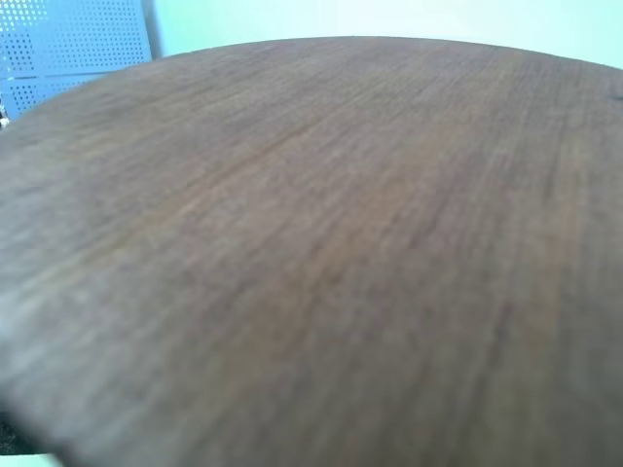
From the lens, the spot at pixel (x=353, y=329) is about 6.7 centimeters away.
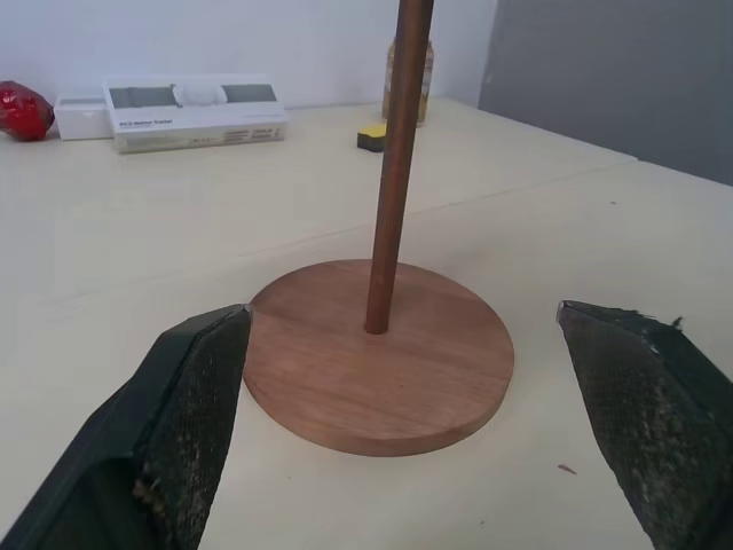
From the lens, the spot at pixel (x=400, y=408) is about 21.1 centimeters away.
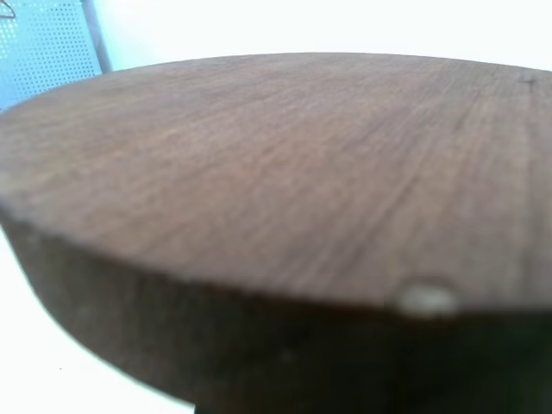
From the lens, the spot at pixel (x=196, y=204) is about 6.8 centimeters away.
